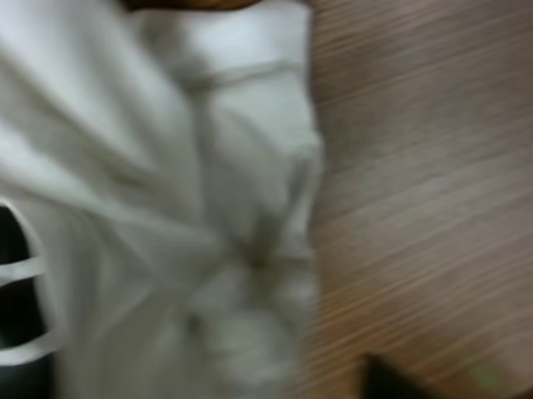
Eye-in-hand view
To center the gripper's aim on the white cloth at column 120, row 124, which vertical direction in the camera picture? Up.
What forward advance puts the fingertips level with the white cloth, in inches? About 3 in.
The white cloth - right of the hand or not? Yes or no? No.
